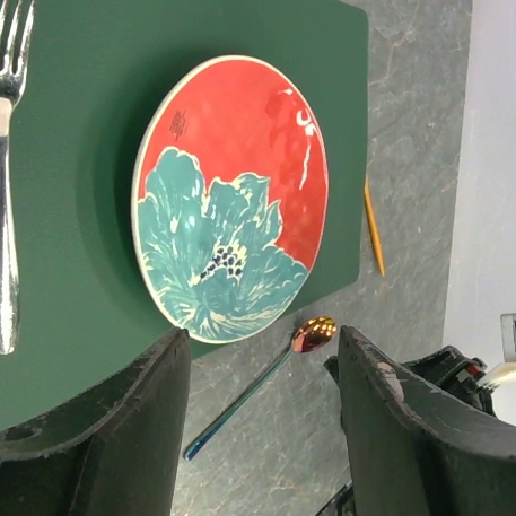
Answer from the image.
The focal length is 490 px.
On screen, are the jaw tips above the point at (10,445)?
Yes.

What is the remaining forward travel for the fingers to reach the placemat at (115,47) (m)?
Still 0.216 meters.

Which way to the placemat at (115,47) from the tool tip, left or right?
Looks like left.

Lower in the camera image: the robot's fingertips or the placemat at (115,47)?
The robot's fingertips are lower in the camera image.

